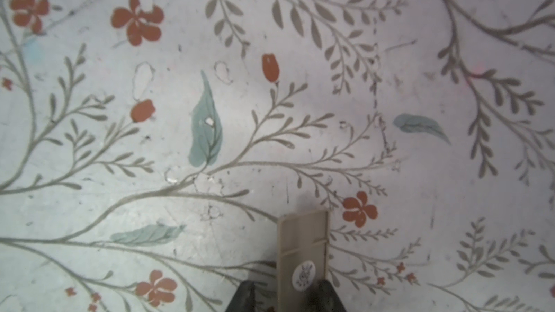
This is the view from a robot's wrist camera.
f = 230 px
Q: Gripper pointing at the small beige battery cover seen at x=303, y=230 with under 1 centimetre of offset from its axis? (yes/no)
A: No
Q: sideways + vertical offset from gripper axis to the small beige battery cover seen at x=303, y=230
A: 0.8 cm to the right / 2.4 cm up
